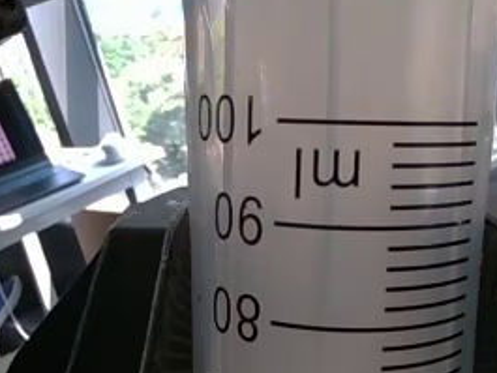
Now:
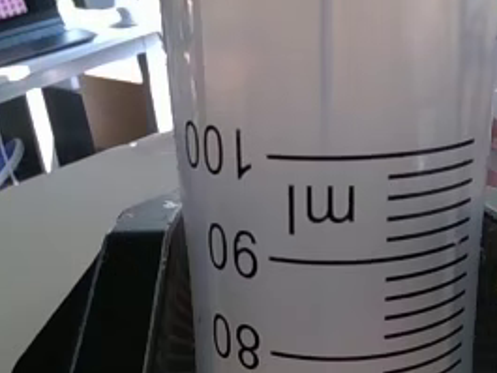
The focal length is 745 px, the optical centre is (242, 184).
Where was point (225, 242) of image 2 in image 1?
moved
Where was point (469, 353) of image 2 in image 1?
on the gripper
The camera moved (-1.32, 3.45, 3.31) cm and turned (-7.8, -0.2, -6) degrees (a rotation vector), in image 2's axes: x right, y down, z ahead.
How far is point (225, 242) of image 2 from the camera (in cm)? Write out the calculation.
In image 1: it moved, so can't triangulate
Estimated depth ≈ 7.7 cm
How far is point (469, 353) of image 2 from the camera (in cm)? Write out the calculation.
In image 1: it moves with the camera, so can't triangulate
Estimated depth ≈ 8.4 cm
